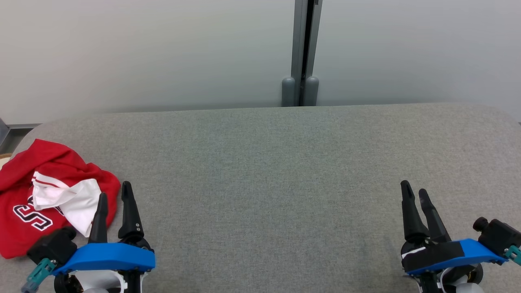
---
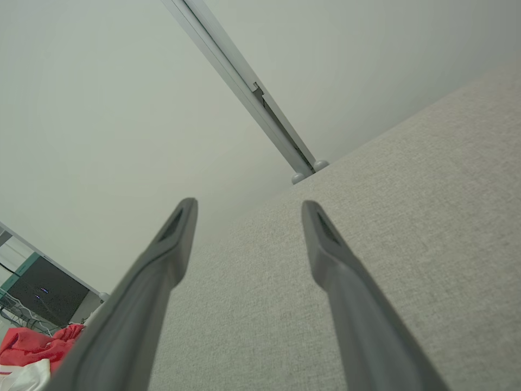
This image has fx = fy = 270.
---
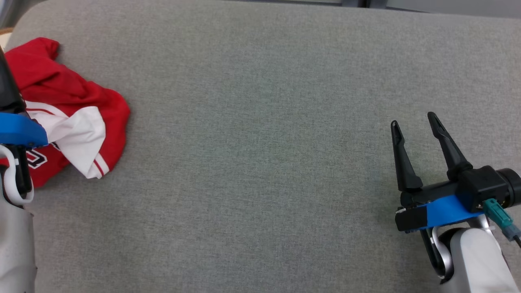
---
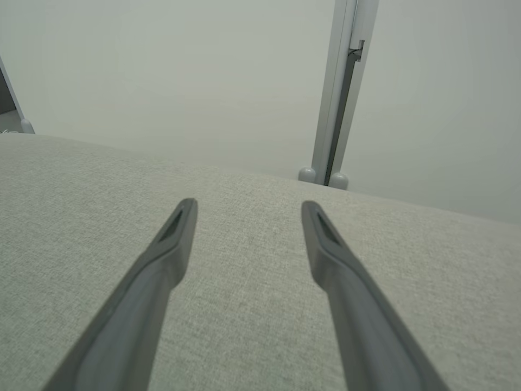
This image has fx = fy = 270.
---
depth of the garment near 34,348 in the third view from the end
39.7 centimetres.

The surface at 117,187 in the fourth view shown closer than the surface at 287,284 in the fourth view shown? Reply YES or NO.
NO.

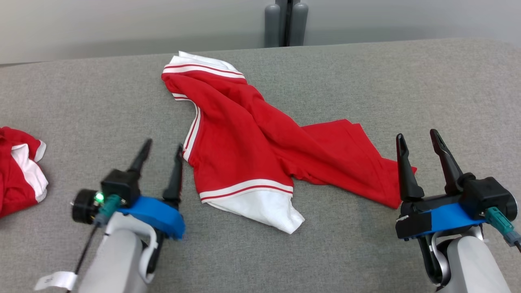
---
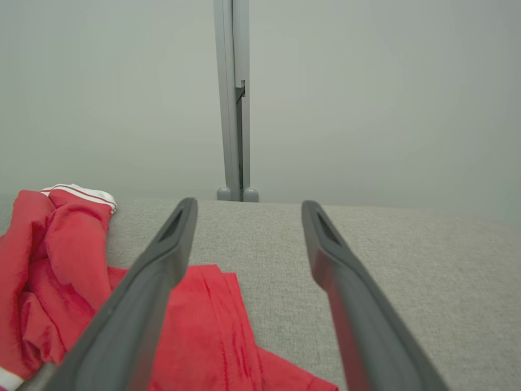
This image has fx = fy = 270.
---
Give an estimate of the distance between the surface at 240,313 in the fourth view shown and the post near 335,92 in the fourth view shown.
47.1 centimetres.

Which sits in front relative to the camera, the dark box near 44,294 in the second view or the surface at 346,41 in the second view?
The surface at 346,41 in the second view.

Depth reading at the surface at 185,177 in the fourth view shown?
31.8 centimetres.

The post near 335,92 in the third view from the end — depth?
51.5 centimetres.

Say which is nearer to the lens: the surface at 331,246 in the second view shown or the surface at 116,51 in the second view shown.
The surface at 331,246 in the second view shown.

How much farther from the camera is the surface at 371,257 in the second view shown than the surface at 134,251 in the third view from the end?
3.8 centimetres.

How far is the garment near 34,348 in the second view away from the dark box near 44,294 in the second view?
193.6 centimetres.

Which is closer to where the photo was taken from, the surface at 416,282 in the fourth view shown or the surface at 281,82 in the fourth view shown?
The surface at 416,282 in the fourth view shown.

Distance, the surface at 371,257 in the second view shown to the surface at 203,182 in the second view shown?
59.8 centimetres.

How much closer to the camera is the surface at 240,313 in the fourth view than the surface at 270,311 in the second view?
9.7 centimetres.

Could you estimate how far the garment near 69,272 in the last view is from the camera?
19.5 centimetres.

